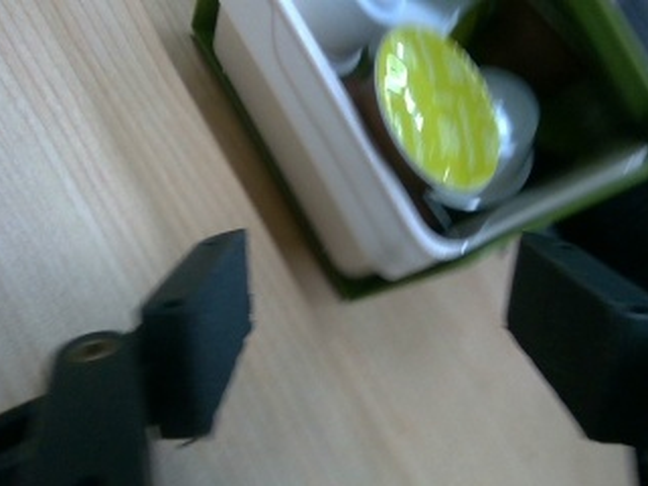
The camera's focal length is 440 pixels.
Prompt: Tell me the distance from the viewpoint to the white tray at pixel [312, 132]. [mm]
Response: 143 millimeters

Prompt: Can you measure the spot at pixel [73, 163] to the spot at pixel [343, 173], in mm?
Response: 78 millimeters

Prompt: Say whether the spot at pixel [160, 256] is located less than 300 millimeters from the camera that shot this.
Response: Yes

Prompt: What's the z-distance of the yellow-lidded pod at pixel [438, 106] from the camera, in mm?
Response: 132 millimeters

